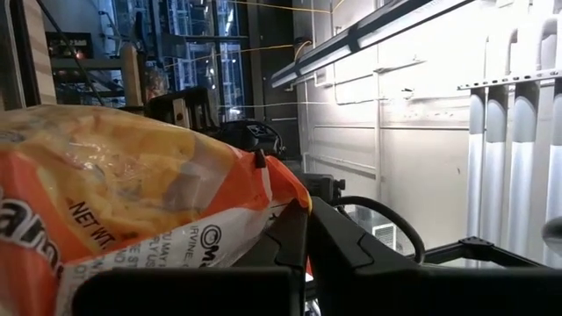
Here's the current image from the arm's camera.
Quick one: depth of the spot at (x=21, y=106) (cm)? 47.7 cm or so.
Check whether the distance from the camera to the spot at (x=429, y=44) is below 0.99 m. no
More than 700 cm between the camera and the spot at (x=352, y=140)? no
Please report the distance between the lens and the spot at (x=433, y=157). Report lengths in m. 2.606 m or so.
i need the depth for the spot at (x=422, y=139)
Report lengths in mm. Roughly 2700 mm from the viewpoint.
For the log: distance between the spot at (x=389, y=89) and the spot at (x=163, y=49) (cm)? 309.3 cm or so.
